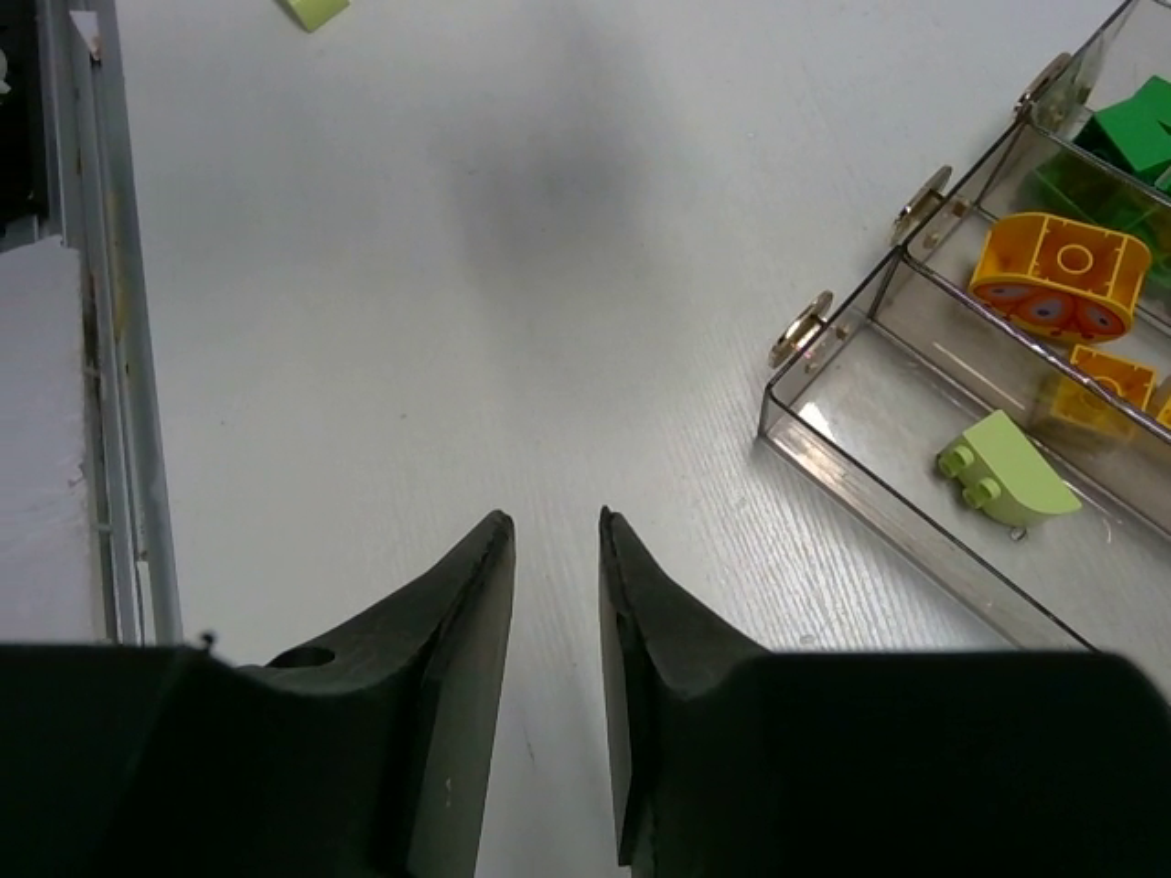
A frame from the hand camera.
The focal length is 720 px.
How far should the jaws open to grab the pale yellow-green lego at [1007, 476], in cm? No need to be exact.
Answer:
around 4 centimeters
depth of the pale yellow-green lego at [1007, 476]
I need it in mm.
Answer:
around 280 millimeters
